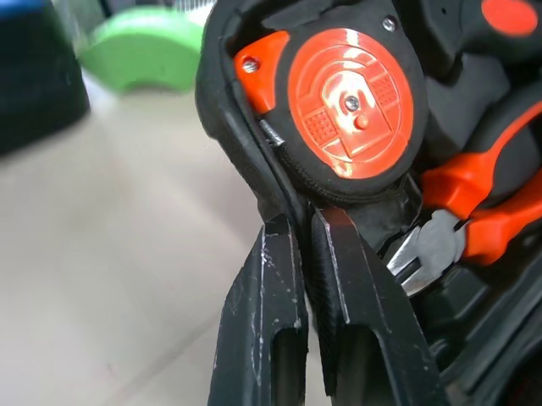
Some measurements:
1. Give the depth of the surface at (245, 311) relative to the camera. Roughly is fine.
around 6 cm
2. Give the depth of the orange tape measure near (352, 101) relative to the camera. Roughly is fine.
around 10 cm
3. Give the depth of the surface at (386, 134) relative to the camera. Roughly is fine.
around 11 cm
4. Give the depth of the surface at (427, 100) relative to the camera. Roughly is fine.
around 12 cm
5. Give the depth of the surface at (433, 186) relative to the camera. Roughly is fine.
around 13 cm
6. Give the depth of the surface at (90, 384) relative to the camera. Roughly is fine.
around 14 cm
